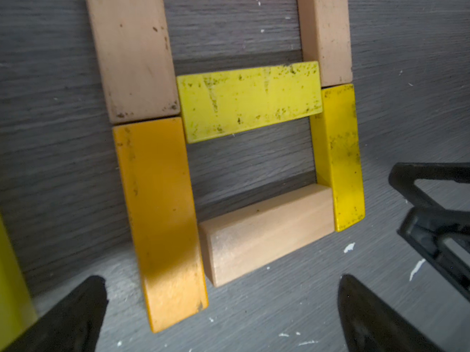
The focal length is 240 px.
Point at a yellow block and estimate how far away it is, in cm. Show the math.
Location: (150, 144)
Edges: (146, 121), (181, 319)
Apparent size = sqrt((181 - 146)**2 + (319 - 121)**2) = 201 px
True size ~ 8.9 cm
Depth = focal length * true size / apparent size = 240 * 8.9 / 201 = 10.6 cm
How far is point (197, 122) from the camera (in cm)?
11.4
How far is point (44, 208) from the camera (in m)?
0.101
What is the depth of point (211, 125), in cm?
11.7
